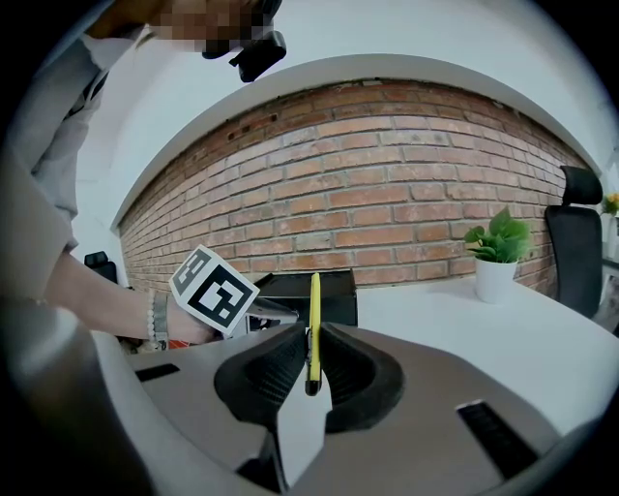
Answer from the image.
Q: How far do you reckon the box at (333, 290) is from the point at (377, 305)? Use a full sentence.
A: A straight line from the box at (333, 290) to the point at (377, 305) would be 13.9 centimeters long.
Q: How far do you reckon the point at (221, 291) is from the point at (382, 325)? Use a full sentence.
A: A straight line from the point at (221, 291) to the point at (382, 325) would be 29.1 centimeters long.
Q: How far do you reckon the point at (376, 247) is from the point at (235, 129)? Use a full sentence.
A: A straight line from the point at (376, 247) to the point at (235, 129) would be 71.3 centimeters long.
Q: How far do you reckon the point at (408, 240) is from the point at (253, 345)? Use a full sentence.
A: A straight line from the point at (408, 240) to the point at (253, 345) would be 46.1 centimeters long.
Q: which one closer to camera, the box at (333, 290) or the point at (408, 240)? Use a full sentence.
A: Of the two, the box at (333, 290) and the point at (408, 240), the one nearest the camera is the box at (333, 290).
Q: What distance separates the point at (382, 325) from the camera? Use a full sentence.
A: The z-distance from the camera to the point at (382, 325) is 26.1 centimeters.
